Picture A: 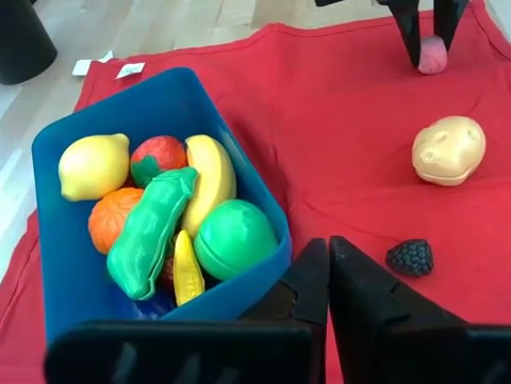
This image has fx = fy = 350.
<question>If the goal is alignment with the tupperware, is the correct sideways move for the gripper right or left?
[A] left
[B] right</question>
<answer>[A] left</answer>
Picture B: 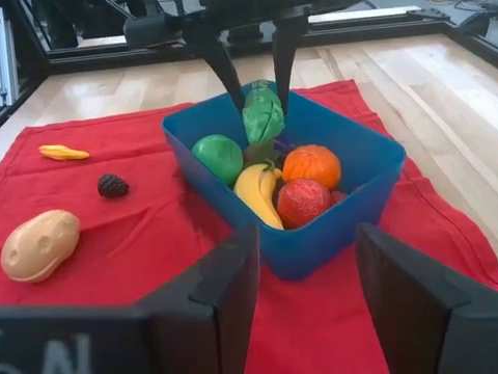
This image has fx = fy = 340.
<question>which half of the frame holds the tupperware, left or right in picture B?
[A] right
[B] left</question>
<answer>[A] right</answer>
